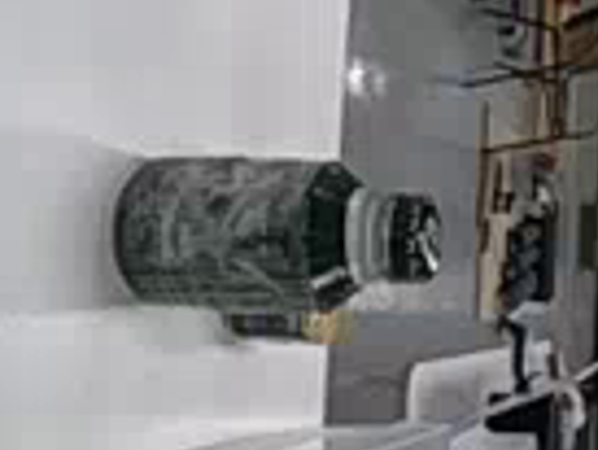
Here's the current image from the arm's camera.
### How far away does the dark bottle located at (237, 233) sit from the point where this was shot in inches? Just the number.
16

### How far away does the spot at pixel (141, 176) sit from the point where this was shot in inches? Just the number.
17

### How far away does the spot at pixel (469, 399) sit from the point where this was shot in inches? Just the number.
59

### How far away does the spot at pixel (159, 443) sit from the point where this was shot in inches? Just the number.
18

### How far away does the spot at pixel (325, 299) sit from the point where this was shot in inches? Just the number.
16

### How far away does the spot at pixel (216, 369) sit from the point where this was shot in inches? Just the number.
20

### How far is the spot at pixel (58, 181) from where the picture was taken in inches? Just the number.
16

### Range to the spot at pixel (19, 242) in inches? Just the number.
15

